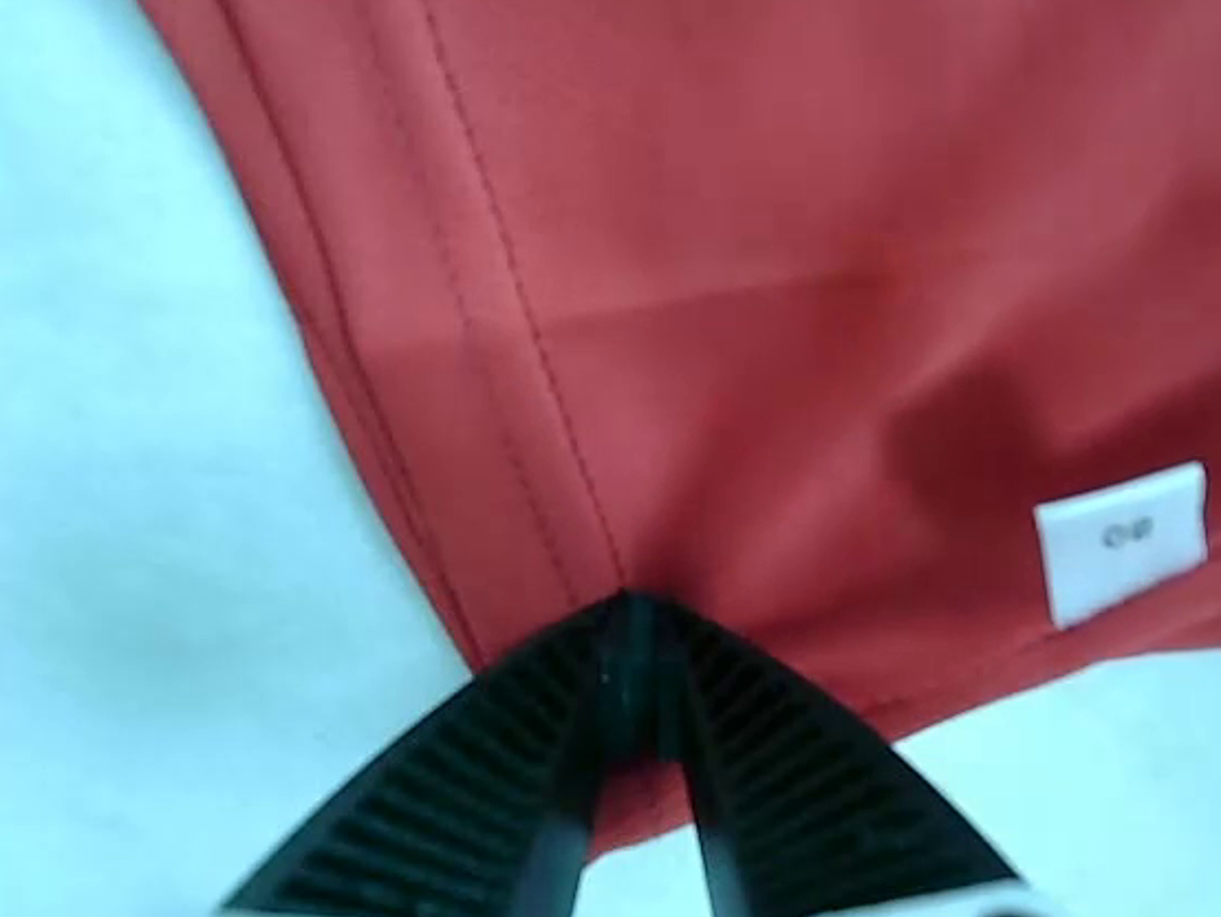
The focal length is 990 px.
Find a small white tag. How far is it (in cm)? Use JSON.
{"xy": [1114, 541], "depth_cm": 12.1}
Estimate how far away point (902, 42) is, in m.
0.102
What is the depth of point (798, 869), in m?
0.084
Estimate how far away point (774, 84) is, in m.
0.103
